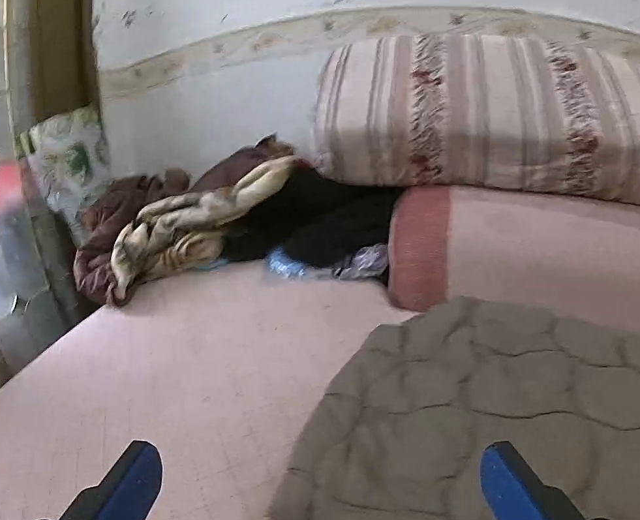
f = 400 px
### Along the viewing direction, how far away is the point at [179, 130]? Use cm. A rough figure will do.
108

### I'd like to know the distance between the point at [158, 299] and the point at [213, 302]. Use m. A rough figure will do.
0.12

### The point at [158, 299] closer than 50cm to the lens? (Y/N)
N.

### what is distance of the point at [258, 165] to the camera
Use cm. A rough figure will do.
84

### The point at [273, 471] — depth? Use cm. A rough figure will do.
35

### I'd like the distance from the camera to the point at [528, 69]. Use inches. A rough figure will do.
25

